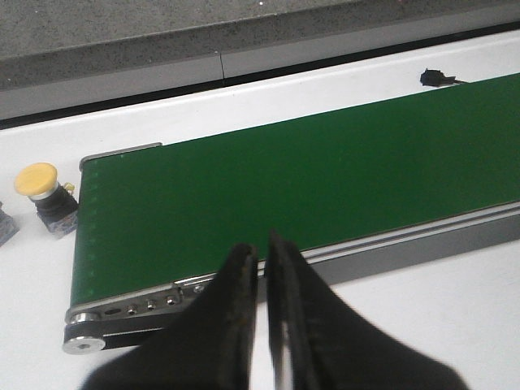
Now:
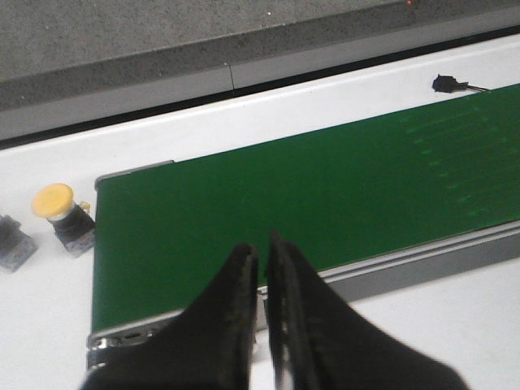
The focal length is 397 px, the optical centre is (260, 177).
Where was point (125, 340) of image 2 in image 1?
[105, 315]
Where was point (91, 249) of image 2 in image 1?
[74, 231]
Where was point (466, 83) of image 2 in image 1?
[453, 77]
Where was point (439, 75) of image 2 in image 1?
[426, 70]
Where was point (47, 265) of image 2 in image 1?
[29, 246]
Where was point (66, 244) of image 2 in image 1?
[48, 224]
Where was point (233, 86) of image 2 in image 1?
[223, 75]
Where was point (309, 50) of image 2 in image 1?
[300, 41]
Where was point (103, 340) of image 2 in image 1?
[82, 314]
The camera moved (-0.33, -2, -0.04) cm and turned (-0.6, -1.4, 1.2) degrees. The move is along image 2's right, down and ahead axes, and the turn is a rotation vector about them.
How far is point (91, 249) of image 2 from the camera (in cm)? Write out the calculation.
Same point in image 1: (74, 231)
Lens distortion: small
Without the rotation = (74, 231) rotated by (0.6, 1.4, -1.2) degrees = (87, 230)
Parallax in y = 230 - 249 = -19 px
Pixels from centre = 230 - 177 = 53 px
Depth = (focal length * move down - pixels from centre * move ahead) / parallax = (397 * (-2) - 53 * (-0.04)) / (-19) = (-794 - (-2.12)) / (-19) = -791.88 / (-19) = 41.7 cm
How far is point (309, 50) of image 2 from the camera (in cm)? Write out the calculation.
Same point in image 1: (300, 41)
Lens distortion: small
Without the rotation = (300, 41) rotated by (0.6, 1.4, -1.2) degrees = (307, 35)
Parallax in y = 35 - 50 = -15 px
Pixels from centre = 35 - 177 = -142 px
Depth = (focal length * move down - pixels from centre * move ahead) / parallax = (397 * (-2) - (-142) * (-0.04)) / (-15) = (-794 - 5.68) / (-15) = -799.68 / (-15) = 53.3 cm
